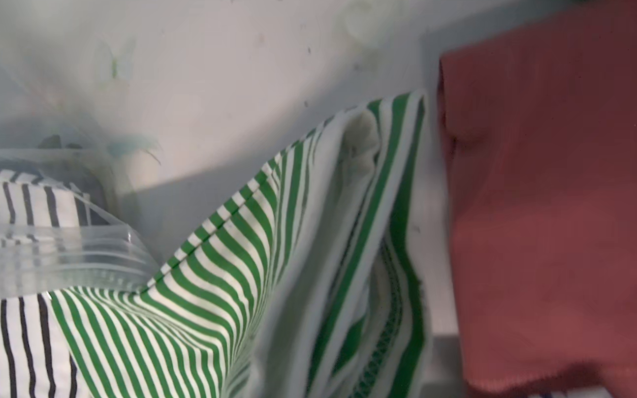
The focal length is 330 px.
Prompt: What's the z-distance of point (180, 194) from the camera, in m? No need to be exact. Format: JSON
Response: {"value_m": 0.23}

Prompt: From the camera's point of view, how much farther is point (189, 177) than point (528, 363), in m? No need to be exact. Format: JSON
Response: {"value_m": 0.07}

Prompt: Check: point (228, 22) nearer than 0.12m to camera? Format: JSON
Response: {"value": false}

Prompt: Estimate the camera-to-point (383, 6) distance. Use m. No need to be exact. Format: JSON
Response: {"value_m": 0.21}

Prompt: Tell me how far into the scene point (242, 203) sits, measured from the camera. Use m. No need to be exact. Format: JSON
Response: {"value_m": 0.16}

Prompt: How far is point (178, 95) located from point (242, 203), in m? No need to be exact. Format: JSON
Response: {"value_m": 0.12}

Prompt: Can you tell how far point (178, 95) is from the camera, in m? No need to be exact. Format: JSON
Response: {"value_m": 0.24}

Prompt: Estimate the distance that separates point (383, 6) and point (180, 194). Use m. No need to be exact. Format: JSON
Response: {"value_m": 0.17}

